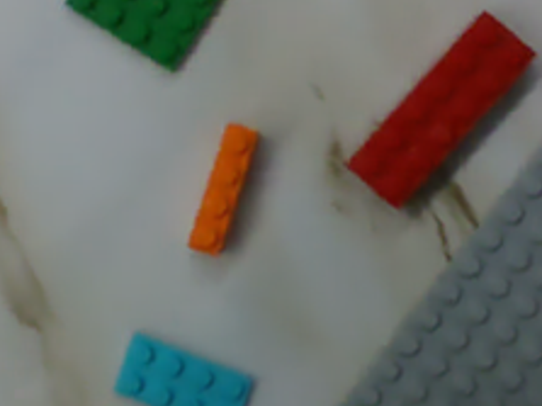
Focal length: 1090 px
- direct distance the surface at (312, 183)–the surface at (15, 188): 7.5 centimeters
- camera-to-surface at (266, 283) distance: 27.5 centimeters
- the surface at (91, 190) z distance from camera: 27.5 centimeters
- the surface at (312, 183) depth estimate: 27.3 centimeters
